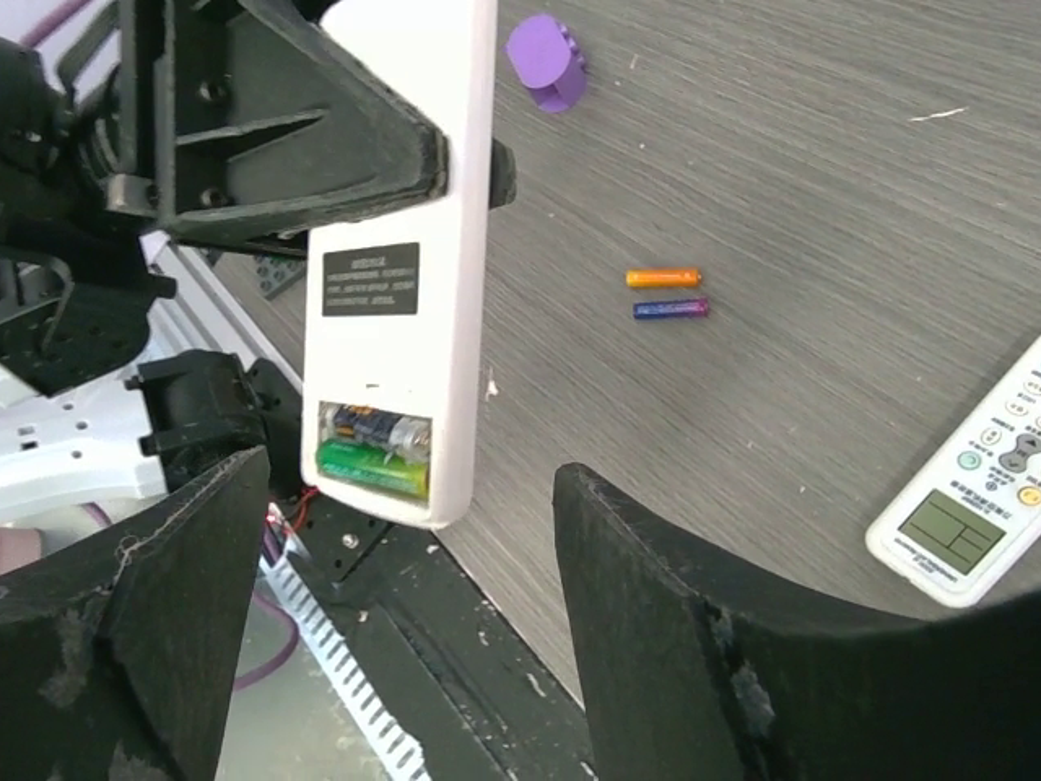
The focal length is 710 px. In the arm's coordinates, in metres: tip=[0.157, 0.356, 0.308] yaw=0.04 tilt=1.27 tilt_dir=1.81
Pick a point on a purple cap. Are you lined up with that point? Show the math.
Purple cap: at (545, 57)
Going straight down, the gripper lands at: (445, 484)
Error right in the picture ≈ -0.054 m (measured in the arm's xy plane; from this camera angle, the point appears right of the landing spot)
Error up in the picture ≈ 0.340 m
Picture right, in the arm's axes = (cos(yaw), sin(yaw)) = (cos(0.04), sin(0.04)) = (0.999, 0.040)
Picture up, in the arm's axes = (-sin(yaw), cos(yaw)) = (-0.040, 0.999)
Move = error right × picture right + error up × picture up = -0.054 × (0.999, 0.040) + 0.340 × (-0.040, 0.999) = (-0.068, 0.338) m
New position = tip + move = (0.157, 0.356) + (-0.068, 0.338) = (0.089, 0.694) m
Length of the move = √((-0.068)² + 0.338²) = 0.345 m
Lined up (within 0.02 m)? 0.345 ≥ 0.02, so no
